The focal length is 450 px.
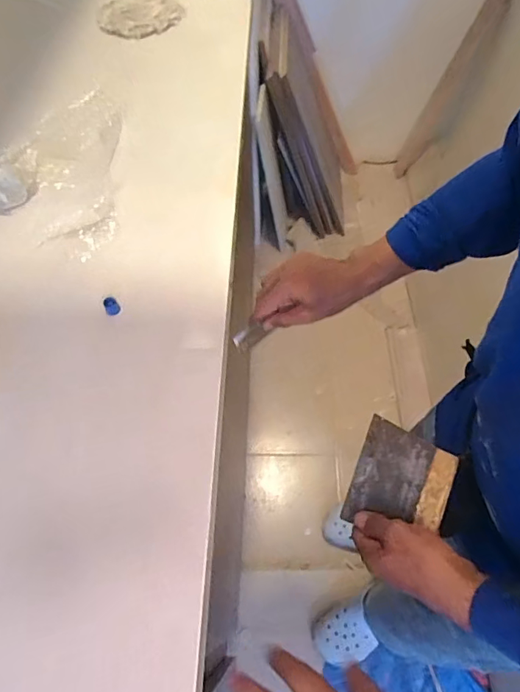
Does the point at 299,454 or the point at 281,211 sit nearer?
the point at 299,454

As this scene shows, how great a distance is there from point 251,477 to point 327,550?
0.289 meters

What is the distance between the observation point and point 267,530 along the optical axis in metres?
1.301

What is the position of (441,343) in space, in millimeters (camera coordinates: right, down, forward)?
(658, -11, 1580)

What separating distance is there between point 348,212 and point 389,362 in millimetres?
888

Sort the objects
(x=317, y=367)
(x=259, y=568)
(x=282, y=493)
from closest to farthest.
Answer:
1. (x=259, y=568)
2. (x=282, y=493)
3. (x=317, y=367)

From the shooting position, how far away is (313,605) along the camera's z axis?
1.212m

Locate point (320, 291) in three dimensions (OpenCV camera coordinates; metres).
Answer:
(0.073, -0.065, 0.514)

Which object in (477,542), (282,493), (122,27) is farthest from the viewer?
(282,493)

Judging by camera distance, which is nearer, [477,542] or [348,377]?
[477,542]

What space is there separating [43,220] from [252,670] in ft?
3.537

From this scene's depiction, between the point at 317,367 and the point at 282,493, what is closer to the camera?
the point at 282,493

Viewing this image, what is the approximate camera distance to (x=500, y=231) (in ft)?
1.467

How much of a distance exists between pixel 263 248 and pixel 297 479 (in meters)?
0.855

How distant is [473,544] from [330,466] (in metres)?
1.003

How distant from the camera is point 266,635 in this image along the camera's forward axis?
1.170 metres

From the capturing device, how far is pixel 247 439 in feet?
4.717

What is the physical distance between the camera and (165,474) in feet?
4.113

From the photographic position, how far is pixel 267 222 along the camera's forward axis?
1695 millimetres

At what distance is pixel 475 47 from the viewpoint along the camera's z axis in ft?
5.536

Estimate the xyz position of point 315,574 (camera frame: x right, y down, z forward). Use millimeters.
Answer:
(153, 606, 1245)

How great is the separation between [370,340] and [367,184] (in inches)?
36.82

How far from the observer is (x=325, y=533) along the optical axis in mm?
1256
